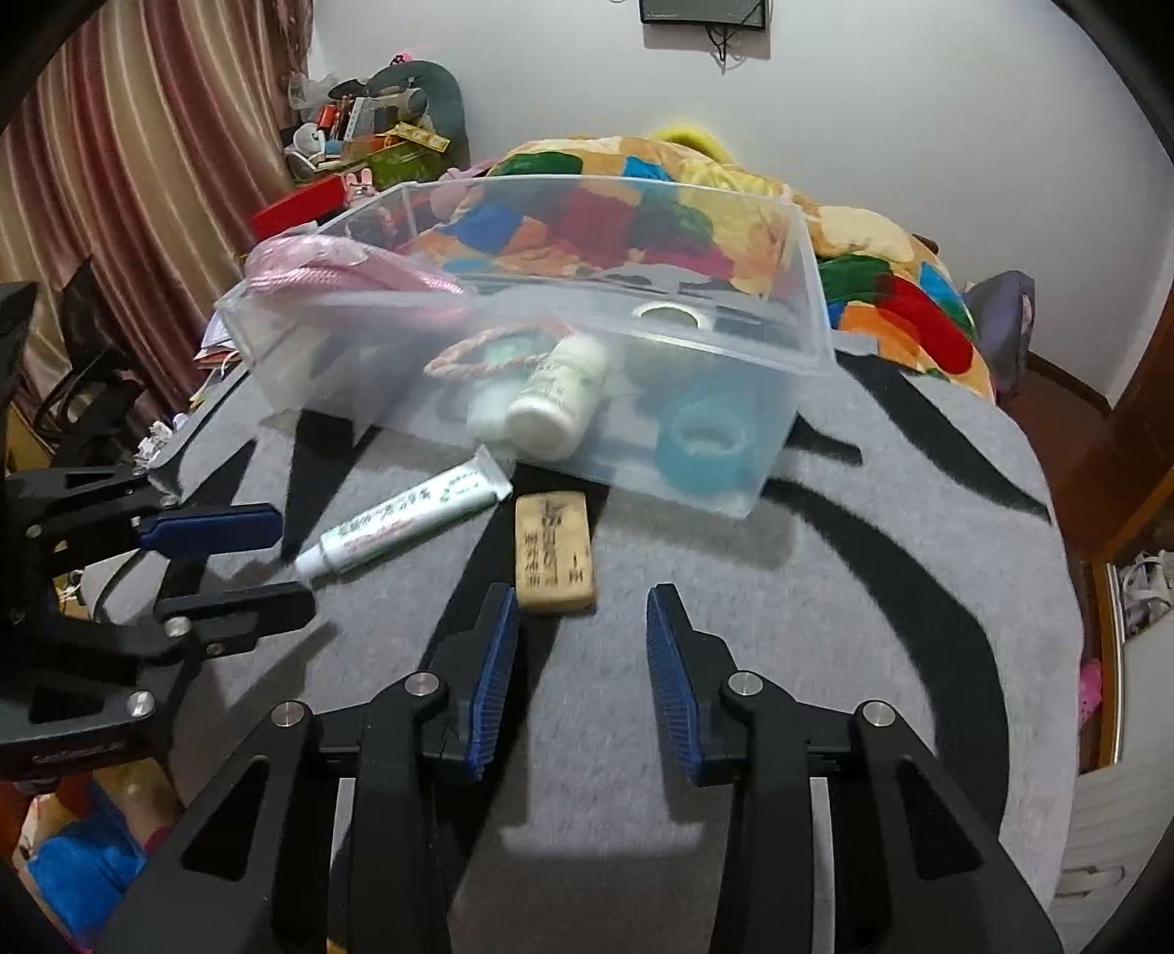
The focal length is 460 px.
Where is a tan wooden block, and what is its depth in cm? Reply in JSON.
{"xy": [553, 553], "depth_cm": 14.0}
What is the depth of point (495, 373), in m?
0.14
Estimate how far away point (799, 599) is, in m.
0.13
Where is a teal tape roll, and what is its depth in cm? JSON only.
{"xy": [706, 445], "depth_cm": 13.5}
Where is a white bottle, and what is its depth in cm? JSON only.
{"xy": [559, 400], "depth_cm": 14.1}
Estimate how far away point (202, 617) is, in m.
0.09
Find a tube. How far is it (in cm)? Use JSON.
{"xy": [406, 521], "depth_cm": 15.3}
